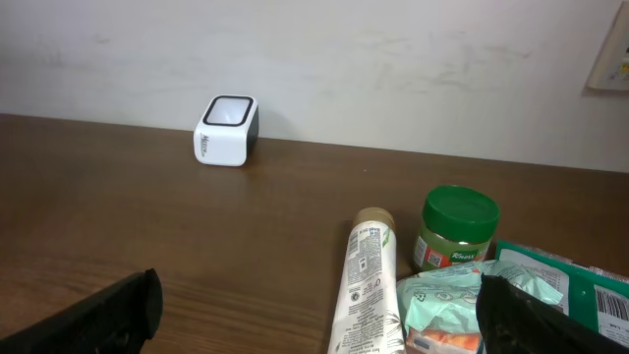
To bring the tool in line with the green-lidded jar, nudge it right.
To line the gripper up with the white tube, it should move 42 mm right and 130 mm down.
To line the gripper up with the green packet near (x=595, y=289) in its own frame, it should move 271 mm right and 154 mm down.
